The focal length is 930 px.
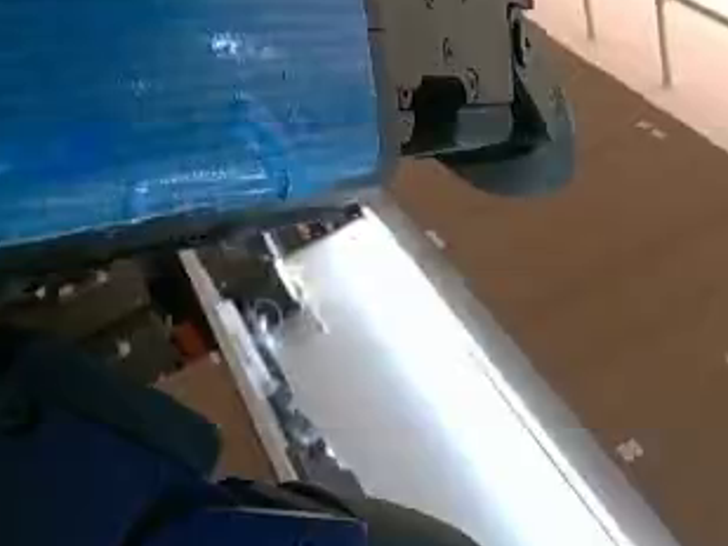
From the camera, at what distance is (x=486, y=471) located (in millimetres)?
2487

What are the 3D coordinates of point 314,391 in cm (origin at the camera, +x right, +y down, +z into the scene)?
(-15.3, 37.3, 286.9)

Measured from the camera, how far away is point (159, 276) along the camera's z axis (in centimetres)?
320.4

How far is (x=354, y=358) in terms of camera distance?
2926 millimetres

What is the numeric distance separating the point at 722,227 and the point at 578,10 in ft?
5.70

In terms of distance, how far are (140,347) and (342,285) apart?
708mm

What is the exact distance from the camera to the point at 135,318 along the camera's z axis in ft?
9.91

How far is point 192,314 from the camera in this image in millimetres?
3021

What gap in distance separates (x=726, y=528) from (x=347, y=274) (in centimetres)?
155.2

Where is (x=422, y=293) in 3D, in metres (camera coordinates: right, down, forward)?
(0.194, 0.069, 3.028)

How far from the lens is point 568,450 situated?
2.40m

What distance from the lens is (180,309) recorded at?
3052 mm

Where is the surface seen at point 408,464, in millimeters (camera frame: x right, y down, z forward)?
(126, 541, 2563)

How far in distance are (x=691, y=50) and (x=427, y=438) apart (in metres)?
2.05

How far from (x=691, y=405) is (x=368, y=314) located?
110.7 centimetres

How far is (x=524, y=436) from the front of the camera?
254.3 cm

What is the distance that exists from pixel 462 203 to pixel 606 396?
94.1 cm

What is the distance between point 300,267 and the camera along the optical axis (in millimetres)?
3270
